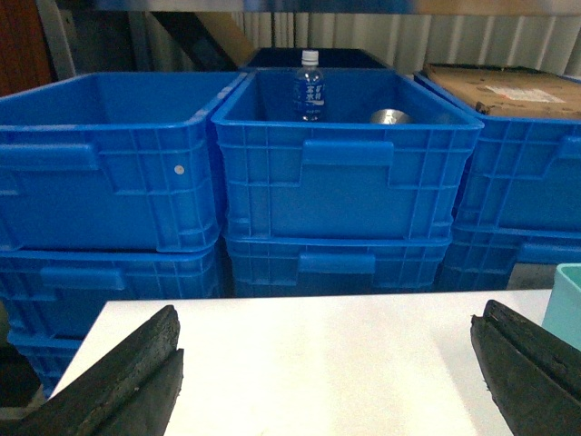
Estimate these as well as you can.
Q1. What's the depth of the bare white worktop at 318,362 in this frame (centimetres)?
A1. 38.5 cm

Q2. For this image, is the camera closer to the point at 413,334 or not, when compared with the point at 55,307? (Y/N)
A2. Y

Q3. In this picture, how far from the camera is the point at 333,352 (centimetres)?
A3. 39.6 cm

